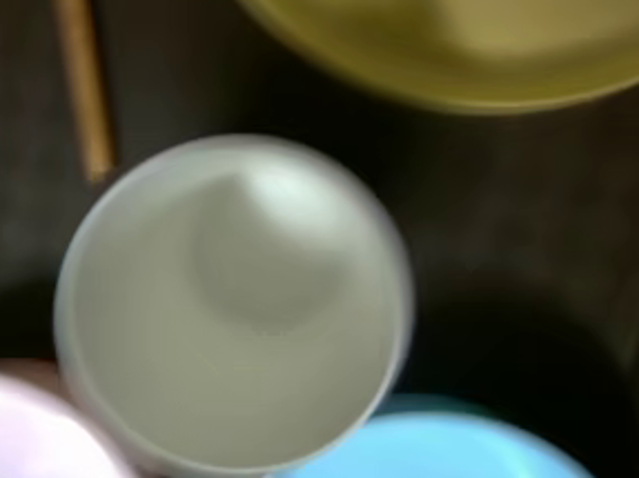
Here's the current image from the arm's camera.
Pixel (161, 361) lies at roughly 18.4 centimetres from the camera.
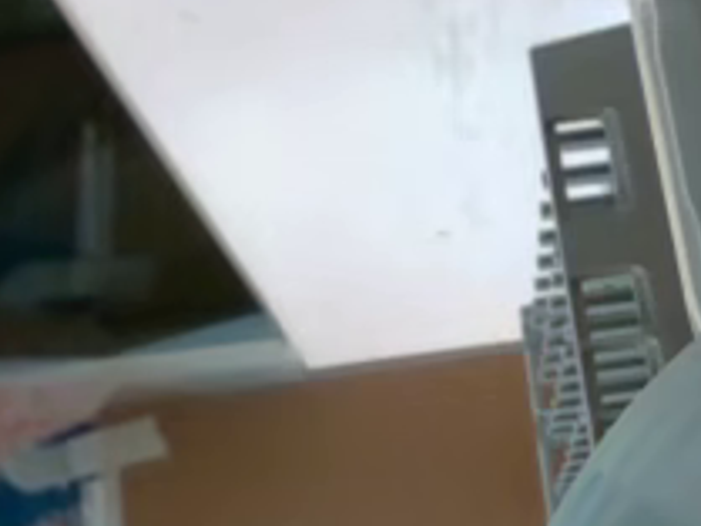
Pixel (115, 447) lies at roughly 127.4 centimetres from the camera.
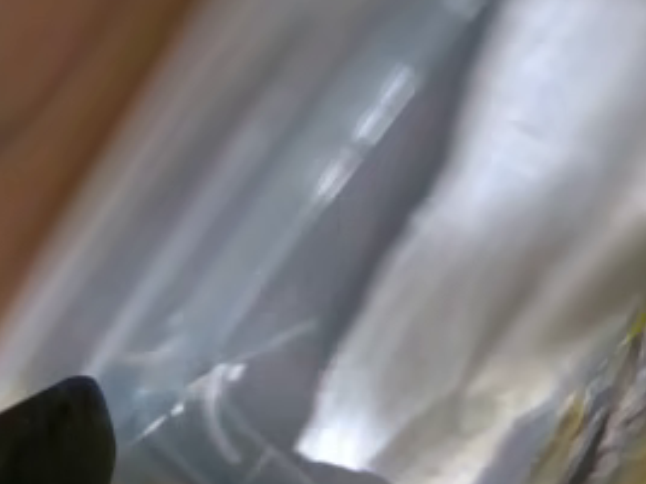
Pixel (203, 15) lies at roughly 24.2 centimetres from the camera.
